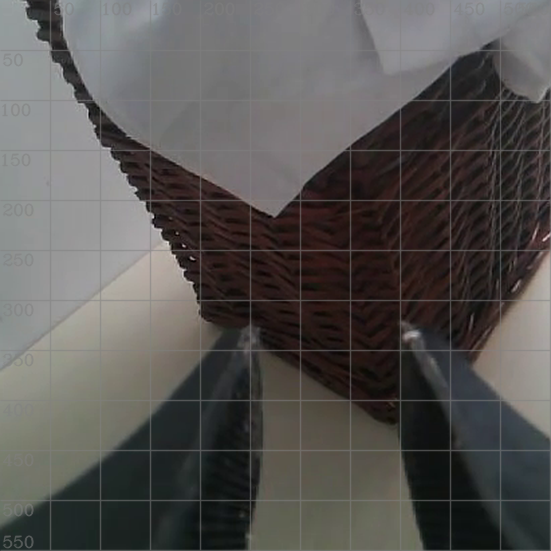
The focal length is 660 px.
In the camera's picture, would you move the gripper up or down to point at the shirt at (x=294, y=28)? The gripper should go up.
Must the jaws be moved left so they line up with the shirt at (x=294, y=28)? yes
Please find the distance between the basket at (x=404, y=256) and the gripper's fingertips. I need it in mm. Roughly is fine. Close to 246 millimetres.
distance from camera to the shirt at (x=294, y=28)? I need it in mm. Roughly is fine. I'd say 238 millimetres.
